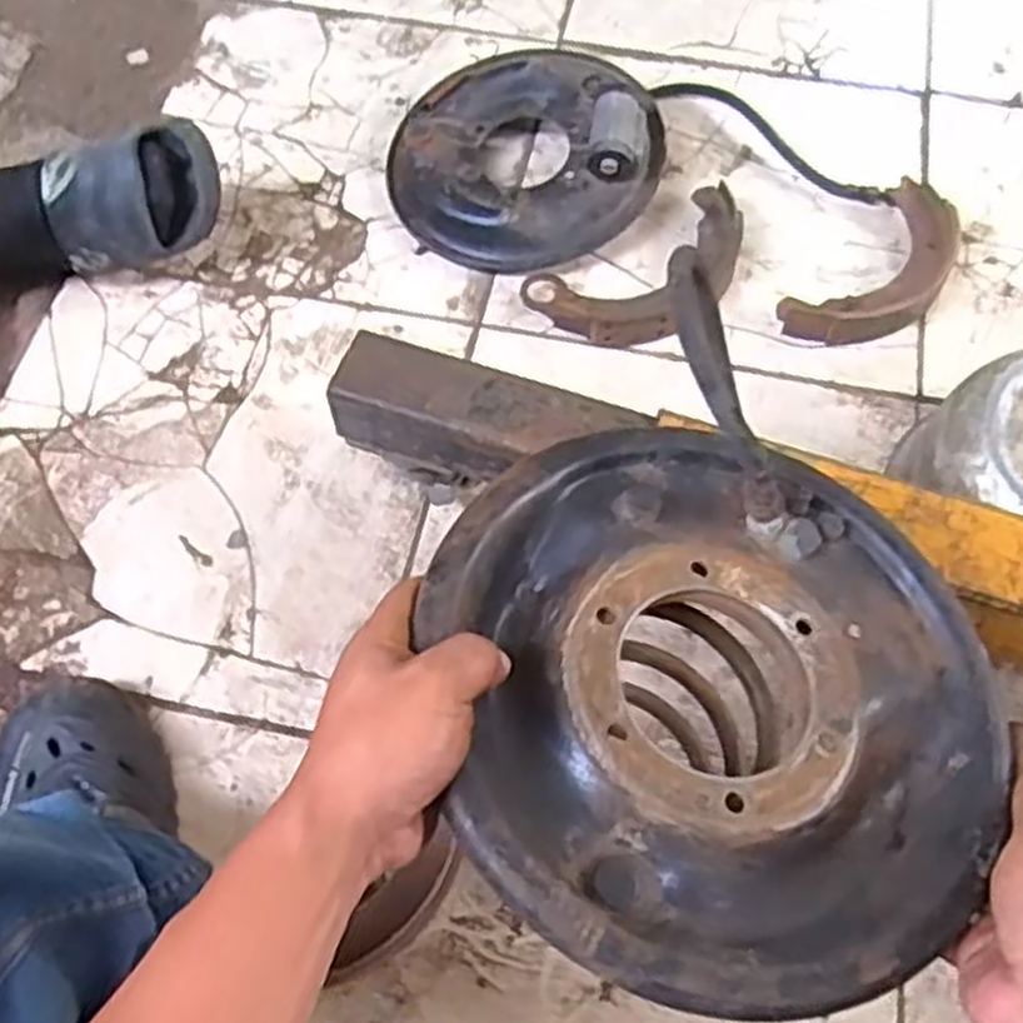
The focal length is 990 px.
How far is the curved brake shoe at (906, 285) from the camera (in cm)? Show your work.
Edge pixels: (934, 190), (790, 338)
Real size parallel to the image plane ≈ 19.7 cm
Apparent size = √((934 − 790)² + (338 − 190)²) = 206 px
Distance = focal length × real size / apparent size = 990 × 19.7 / 206 = 94.7 cm
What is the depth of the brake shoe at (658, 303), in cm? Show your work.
Edge pixels: (526, 307), (734, 201)
Real size parallel to the image plane ≈ 22.3 cm
Apparent size = √((734 − 526)² + (307 − 201)²) = 233 px
Distance = focal length × real size / apparent size = 990 × 22.3 / 233 = 94.8 cm
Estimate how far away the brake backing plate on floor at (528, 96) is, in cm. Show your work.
Edge pixels: (386, 165), (664, 165)
Real size parallel to the image plane ≈ 27.8 cm
Apparent size = 664 − 386 = 278 px
Distance = focal length × real size / apparent size = 990 × 27.8 / 278 = 99.0 cm
